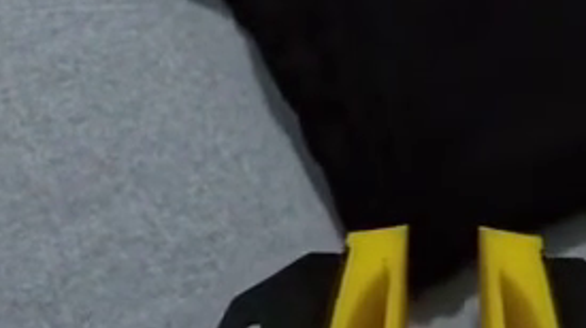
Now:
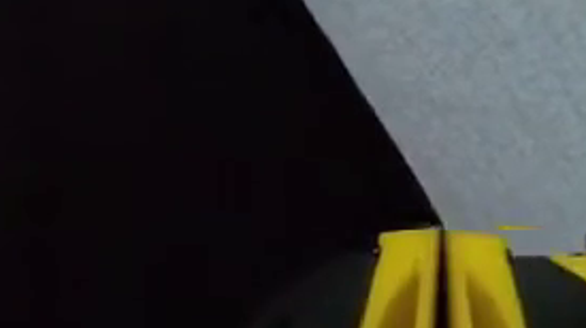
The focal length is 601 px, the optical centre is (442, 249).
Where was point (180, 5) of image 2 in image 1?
out of view
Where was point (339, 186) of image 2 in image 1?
out of view
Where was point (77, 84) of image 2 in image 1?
out of view
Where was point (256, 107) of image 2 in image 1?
out of view
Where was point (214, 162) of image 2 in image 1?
out of view
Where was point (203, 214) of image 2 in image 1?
out of view
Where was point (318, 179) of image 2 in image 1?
out of view
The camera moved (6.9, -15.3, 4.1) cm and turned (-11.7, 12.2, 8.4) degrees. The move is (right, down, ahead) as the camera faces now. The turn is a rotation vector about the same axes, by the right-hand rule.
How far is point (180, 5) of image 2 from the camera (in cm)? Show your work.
Match in image 1: out of view, so can't triangulate
Estimated depth ~ 17.8 cm
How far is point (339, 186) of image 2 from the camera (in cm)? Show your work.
Match in image 1: out of view, so can't triangulate
Estimated depth ~ 19.2 cm
